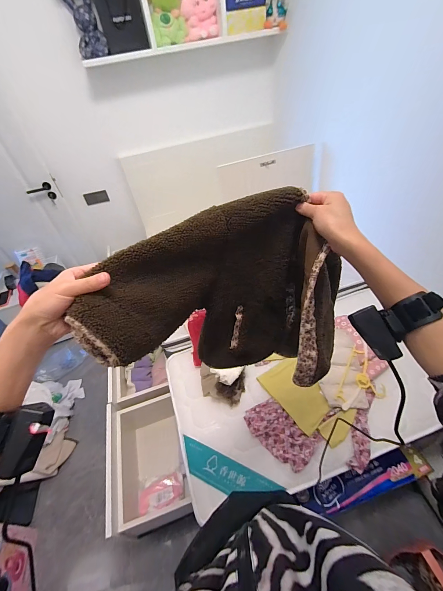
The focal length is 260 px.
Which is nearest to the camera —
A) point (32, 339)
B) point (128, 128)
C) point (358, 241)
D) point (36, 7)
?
point (32, 339)

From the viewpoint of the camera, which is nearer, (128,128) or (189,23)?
(189,23)

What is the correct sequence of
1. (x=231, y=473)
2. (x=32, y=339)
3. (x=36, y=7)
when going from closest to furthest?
(x=32, y=339), (x=231, y=473), (x=36, y=7)

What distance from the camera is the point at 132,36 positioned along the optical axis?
135.4 cm

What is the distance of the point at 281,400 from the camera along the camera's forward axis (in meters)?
1.012

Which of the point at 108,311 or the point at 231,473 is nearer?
the point at 108,311

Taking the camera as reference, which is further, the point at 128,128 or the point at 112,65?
the point at 128,128

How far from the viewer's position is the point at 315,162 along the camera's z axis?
1.571 metres

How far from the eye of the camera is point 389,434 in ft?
3.205

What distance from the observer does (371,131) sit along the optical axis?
1492 millimetres

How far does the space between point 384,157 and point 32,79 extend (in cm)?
198.9

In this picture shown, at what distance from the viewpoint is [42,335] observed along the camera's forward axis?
0.302 m

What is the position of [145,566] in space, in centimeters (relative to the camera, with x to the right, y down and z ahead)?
(-31.9, 113.3, 108.8)

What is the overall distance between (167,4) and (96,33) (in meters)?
0.403

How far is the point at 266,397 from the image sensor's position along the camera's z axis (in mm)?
1035

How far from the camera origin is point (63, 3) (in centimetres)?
127.5

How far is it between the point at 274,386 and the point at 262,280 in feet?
2.386

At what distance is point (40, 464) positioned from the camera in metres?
1.307

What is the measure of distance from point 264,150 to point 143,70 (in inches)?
32.42

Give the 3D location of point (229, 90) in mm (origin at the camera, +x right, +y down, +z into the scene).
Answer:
(49, -1323, 1679)

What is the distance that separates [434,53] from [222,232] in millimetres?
1649

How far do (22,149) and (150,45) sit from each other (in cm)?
93.2

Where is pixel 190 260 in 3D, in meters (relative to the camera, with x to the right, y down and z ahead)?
(-0.043, -0.049, 0.364)
